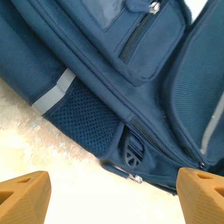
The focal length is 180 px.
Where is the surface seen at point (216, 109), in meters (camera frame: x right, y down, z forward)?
(0.145, -0.004, 0.250)

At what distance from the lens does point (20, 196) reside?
0.067 metres

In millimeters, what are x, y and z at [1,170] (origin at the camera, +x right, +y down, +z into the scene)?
(-90, 48, 147)

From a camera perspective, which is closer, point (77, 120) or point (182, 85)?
point (77, 120)

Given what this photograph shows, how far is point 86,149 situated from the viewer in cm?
15.7

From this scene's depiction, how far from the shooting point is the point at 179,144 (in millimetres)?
207

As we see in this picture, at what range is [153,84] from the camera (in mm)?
185

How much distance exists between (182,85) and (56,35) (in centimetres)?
13.6

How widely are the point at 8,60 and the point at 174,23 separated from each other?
0.176 m

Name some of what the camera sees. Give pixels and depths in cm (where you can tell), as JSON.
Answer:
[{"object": "mesh pocket", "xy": [85, 117]}, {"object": "student bag", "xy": [149, 70], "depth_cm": 17.5}]

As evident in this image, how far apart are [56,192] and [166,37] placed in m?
0.192

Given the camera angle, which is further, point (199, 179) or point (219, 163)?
point (219, 163)

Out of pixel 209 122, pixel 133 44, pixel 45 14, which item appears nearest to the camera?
pixel 45 14

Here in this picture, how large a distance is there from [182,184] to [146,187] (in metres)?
0.157

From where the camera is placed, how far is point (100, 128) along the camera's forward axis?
0.534 ft

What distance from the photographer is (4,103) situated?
0.154 m

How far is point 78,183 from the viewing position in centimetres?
18.2

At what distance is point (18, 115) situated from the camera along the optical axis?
160mm
